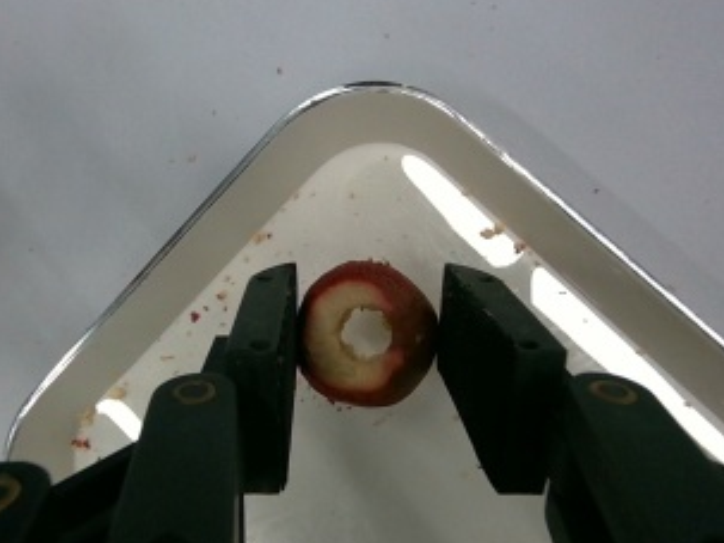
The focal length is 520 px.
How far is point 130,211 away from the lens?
14.8cm

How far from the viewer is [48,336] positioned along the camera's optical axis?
149mm

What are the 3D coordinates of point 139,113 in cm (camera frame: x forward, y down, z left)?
(15.0, -4.7, 6.6)

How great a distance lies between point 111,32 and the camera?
0.154 metres

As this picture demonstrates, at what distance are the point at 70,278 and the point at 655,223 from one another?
0.157 metres

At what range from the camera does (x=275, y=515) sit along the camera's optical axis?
0.130 m

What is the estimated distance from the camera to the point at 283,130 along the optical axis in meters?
0.121

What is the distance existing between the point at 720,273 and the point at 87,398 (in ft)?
0.525

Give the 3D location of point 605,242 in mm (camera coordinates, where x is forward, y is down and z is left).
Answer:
(107, -6, -48)

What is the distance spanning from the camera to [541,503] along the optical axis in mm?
119

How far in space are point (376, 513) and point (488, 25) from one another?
0.409 feet

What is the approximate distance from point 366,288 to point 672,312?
62mm

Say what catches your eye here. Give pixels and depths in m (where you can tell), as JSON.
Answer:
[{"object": "cored fruit ring", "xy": [369, 333]}, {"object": "tray", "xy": [213, 240], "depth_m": 0.131}]

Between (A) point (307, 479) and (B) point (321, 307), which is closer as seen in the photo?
(B) point (321, 307)

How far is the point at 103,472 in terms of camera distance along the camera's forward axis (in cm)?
6.0

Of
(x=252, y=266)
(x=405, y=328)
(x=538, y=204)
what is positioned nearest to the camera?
(x=405, y=328)

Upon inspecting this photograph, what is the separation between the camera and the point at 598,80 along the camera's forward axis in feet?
0.420

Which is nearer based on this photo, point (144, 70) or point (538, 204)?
point (538, 204)
